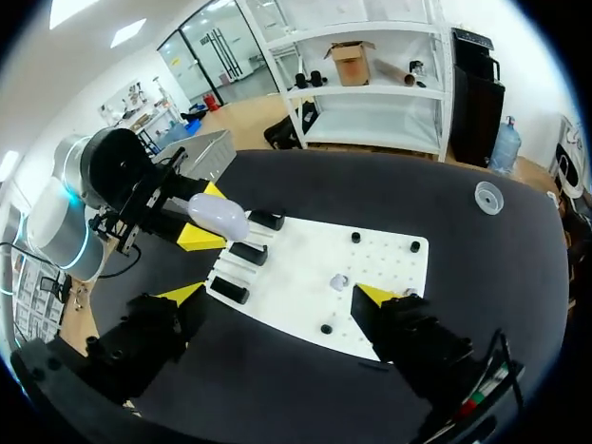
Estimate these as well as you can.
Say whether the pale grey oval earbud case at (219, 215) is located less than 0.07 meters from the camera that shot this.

No

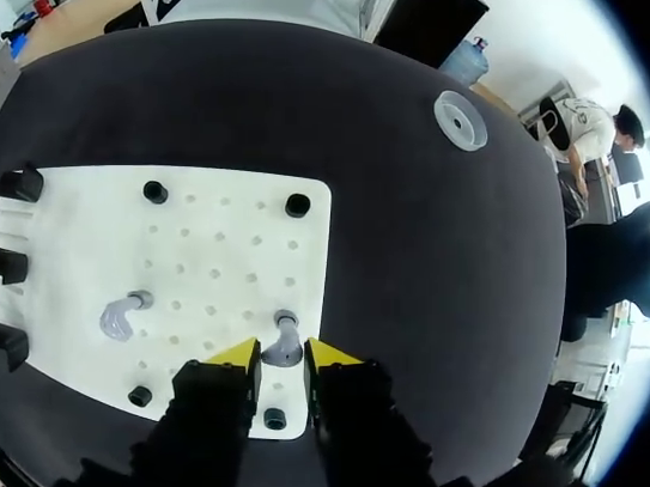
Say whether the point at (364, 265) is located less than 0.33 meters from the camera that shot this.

Yes

